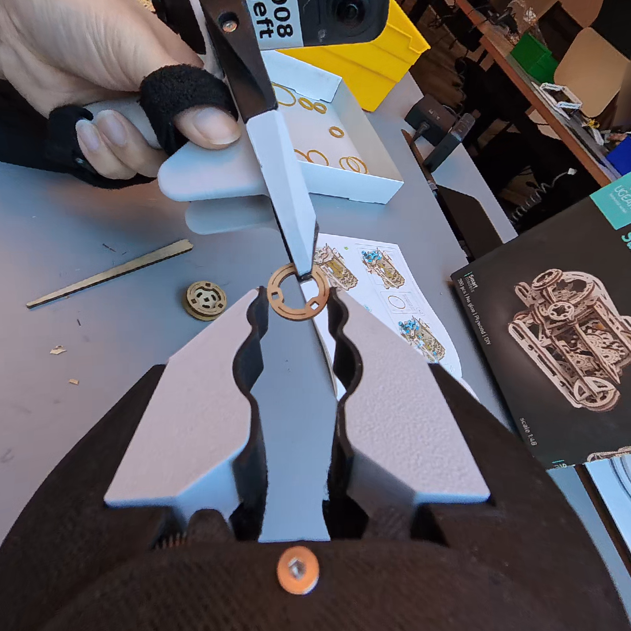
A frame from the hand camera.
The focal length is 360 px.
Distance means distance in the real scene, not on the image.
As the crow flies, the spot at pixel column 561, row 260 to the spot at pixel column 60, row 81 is 0.374 m.
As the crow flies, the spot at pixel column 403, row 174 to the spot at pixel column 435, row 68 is 4.496 m.
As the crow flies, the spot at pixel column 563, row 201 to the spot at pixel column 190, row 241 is 1.782 m.
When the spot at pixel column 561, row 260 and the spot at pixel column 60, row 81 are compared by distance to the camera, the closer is the spot at pixel column 60, row 81.
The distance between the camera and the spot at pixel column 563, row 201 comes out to 1.558 m.
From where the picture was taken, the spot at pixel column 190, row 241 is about 0.256 m away.
